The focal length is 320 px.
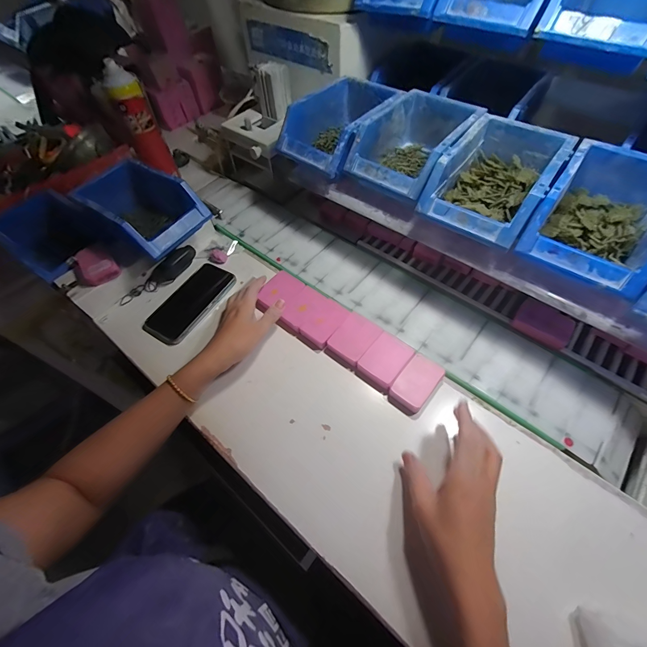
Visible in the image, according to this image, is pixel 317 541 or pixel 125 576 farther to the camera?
pixel 317 541

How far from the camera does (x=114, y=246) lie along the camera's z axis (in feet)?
1.826

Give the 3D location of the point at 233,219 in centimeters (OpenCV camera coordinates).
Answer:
(-17.3, -20.1, 62.2)

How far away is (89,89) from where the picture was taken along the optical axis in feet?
2.581

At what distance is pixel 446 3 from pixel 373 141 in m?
0.176

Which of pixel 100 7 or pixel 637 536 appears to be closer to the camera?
pixel 637 536

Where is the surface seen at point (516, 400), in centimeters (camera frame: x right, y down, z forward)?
(24.2, 9.7, 40.5)

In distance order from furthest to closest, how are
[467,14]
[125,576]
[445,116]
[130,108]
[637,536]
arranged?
[130,108] → [445,116] → [467,14] → [637,536] → [125,576]

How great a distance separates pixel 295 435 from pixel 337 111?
1.745 ft

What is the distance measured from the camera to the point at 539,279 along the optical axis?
0.386 meters

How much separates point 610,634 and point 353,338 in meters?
0.363

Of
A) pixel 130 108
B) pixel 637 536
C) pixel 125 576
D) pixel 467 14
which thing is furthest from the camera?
pixel 130 108

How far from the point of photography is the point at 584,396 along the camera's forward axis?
0.408 m

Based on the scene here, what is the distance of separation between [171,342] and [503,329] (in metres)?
0.488

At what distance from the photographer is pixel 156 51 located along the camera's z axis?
0.778 m

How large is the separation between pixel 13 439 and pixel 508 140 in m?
1.545

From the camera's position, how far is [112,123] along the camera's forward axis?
63.7 cm

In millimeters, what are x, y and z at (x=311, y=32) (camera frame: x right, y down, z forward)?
(-20, -484, 537)

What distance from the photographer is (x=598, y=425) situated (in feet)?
1.274

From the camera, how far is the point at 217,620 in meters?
0.247

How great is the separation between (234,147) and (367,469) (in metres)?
0.675

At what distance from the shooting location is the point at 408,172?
489 millimetres

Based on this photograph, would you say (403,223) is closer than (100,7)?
Yes
